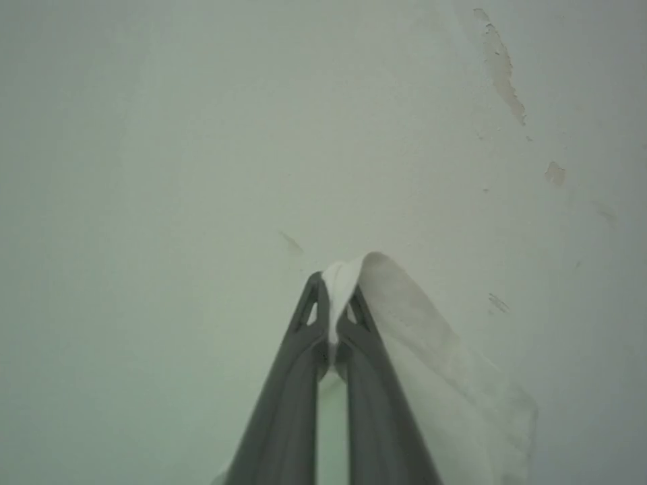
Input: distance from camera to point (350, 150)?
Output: Approx. 20.0 centimetres
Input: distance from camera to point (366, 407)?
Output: Approx. 6.1 centimetres
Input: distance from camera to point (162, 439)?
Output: Approx. 15.9 centimetres
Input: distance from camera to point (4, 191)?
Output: Approx. 16.9 centimetres
